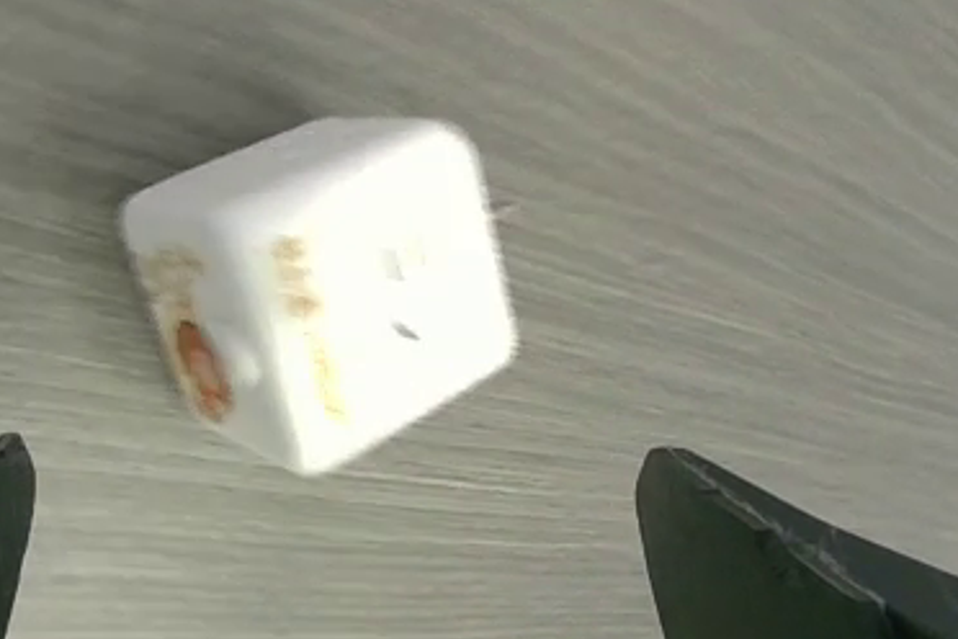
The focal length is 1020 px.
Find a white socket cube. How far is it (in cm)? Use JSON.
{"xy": [323, 292], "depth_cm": 18.7}
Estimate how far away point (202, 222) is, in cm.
18.7
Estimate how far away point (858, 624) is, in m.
0.09
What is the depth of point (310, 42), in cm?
24.2
